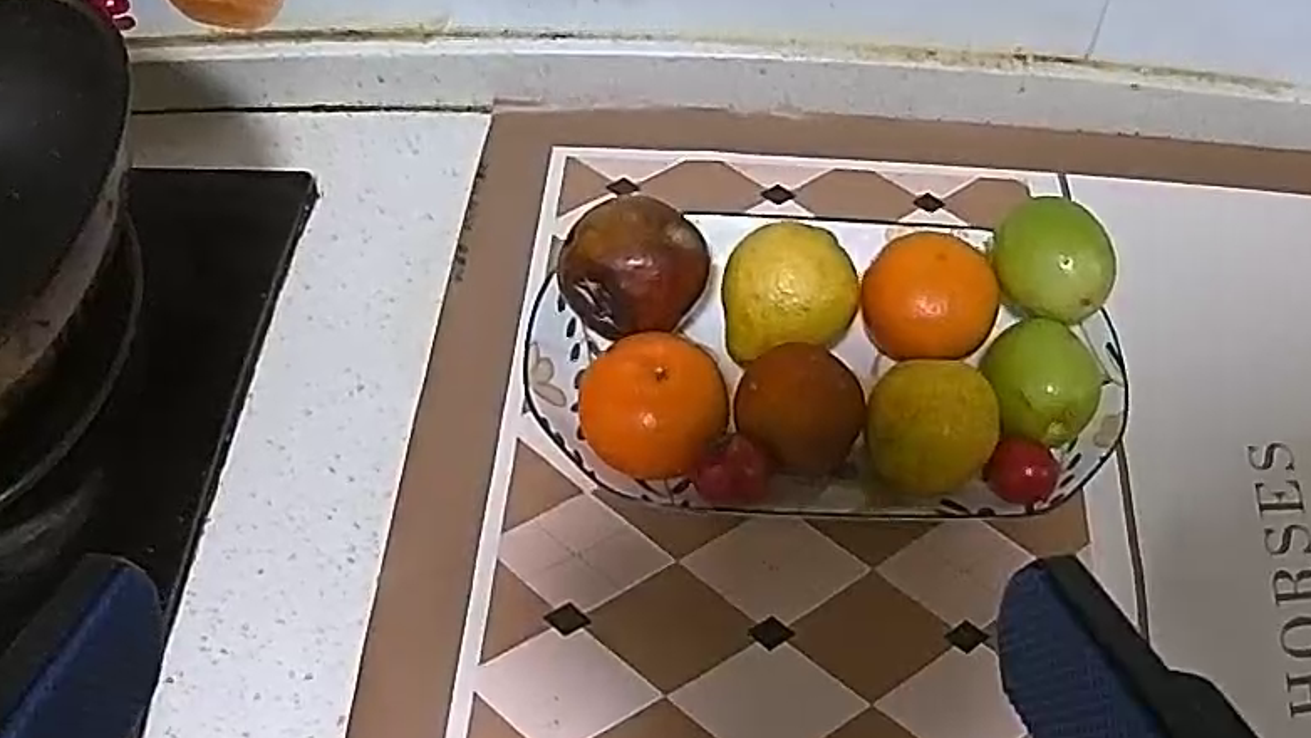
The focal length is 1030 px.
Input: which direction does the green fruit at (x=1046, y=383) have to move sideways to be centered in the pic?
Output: Left.
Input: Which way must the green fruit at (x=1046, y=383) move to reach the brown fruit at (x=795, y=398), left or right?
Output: Left.
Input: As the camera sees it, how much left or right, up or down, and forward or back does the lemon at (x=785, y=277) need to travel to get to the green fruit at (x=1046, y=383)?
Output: Right by 107mm, then down by 44mm, then back by 36mm.
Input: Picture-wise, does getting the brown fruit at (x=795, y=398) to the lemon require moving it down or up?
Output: Up.
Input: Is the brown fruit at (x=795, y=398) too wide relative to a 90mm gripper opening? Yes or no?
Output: No.
